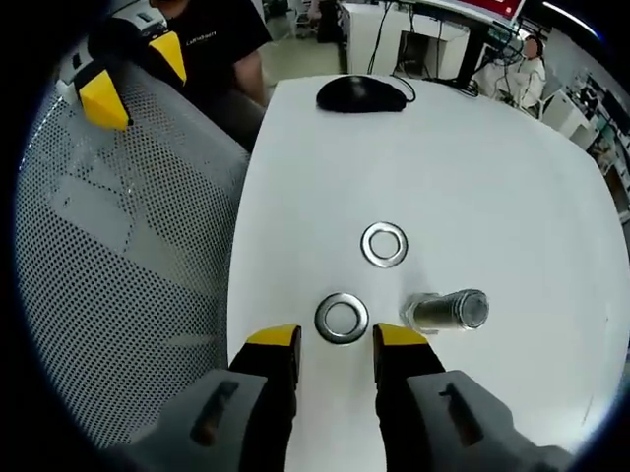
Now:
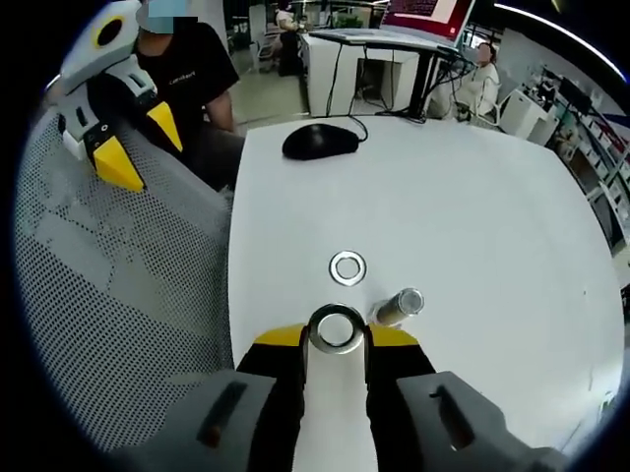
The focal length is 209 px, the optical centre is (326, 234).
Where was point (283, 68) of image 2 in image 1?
[321, 36]
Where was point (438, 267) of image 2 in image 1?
[486, 260]
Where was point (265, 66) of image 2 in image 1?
[302, 32]
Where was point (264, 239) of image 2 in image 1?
[284, 197]
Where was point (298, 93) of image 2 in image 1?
[337, 58]
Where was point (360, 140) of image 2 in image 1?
[408, 100]
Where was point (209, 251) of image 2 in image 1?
[217, 206]
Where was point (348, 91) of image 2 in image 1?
[391, 58]
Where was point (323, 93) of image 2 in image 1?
[364, 58]
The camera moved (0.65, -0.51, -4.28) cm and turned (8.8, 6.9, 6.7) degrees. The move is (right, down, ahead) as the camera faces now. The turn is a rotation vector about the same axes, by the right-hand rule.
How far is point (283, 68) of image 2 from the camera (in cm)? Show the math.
Same point in image 1: (321, 36)
Lens distortion: too large to triangulate
Depth: about 242.1 cm
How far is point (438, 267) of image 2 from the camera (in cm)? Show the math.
Same point in image 1: (486, 260)
Lens distortion: too large to triangulate
Depth: about 19.8 cm
